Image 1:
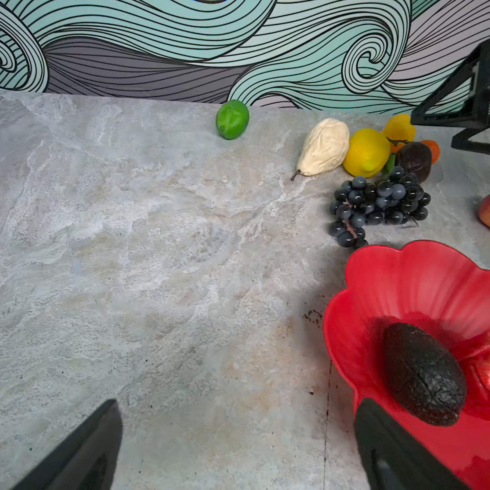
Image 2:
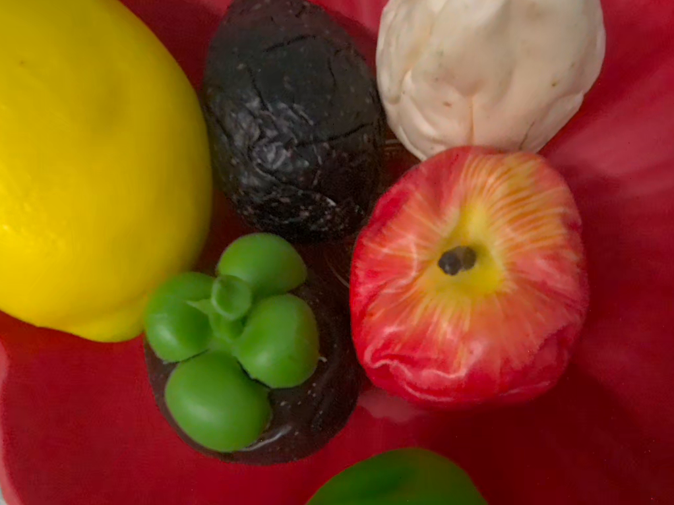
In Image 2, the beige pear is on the right.
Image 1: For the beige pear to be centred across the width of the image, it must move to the left.
